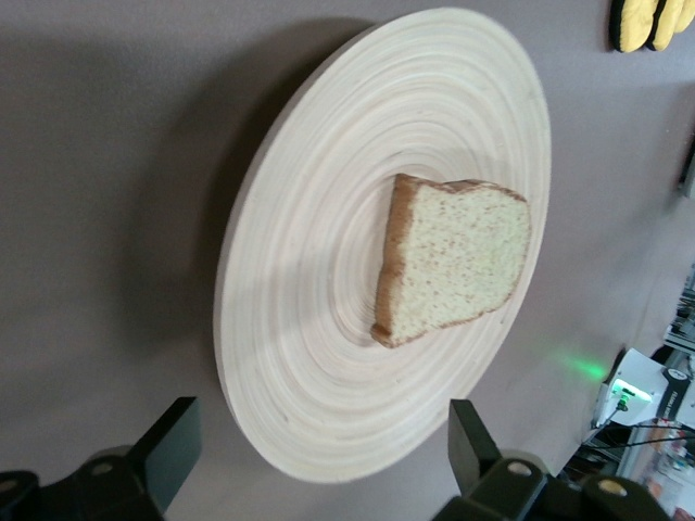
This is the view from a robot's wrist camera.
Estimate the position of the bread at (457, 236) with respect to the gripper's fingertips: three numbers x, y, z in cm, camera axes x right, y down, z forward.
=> (8.7, -8.3, 13.7)
